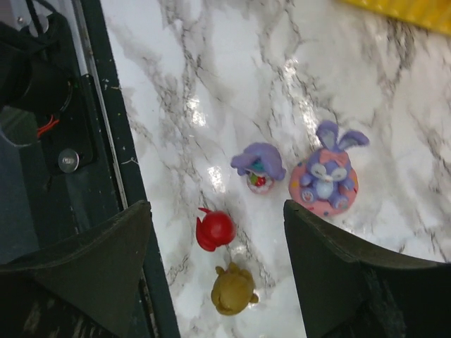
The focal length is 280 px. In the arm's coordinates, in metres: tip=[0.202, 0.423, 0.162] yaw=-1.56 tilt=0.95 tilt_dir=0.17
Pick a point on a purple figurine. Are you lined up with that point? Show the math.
Purple figurine: pixel (258, 162)
Where the gripper would land, going straight down: (251, 197)
Offset right in the image ≈ 0.014 m
Offset up in the image ≈ 0.032 m
Image right, in the arm's axes = (cos(yaw), sin(yaw)) = (cos(-1.56), sin(-1.56)) = (0.011, -1.000)
Image up, in the arm's axes = (-sin(yaw), cos(yaw)) = (1.000, 0.011)
Move = offset right × image right + offset up × image up = 0.014 × (0.011, -1.000) + 0.032 × (1.000, 0.011) = (0.032, -0.014) m
New position = tip + move = (0.202, 0.423) + (0.032, -0.014) = (0.234, 0.409) m
Distance to move = √(0.032² + (-0.014)²) = 0.035 m
Lined up (within 0.02 m)? 0.035 ≥ 0.02, so no
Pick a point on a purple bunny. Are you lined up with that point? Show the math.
Purple bunny: pixel (329, 167)
Where the gripper would land, going straight down: (251, 197)
Offset right in the image ≈ 0.072 m
Offset up in the image ≈ 0.027 m
Image right, in the arm's axes = (cos(yaw), sin(yaw)) = (cos(-1.56), sin(-1.56)) = (0.011, -1.000)
Image up, in the arm's axes = (-sin(yaw), cos(yaw)) = (1.000, 0.011)
Move = offset right × image right + offset up × image up = 0.072 × (0.011, -1.000) + 0.027 × (1.000, 0.011) = (0.028, -0.072) m
New position = tip + move = (0.202, 0.423) + (0.028, -0.072) = (0.230, 0.351) m
Distance to move = √(0.028² + (-0.072)²) = 0.077 m
Lined up (within 0.02 m)? 0.077 ≥ 0.02, so no
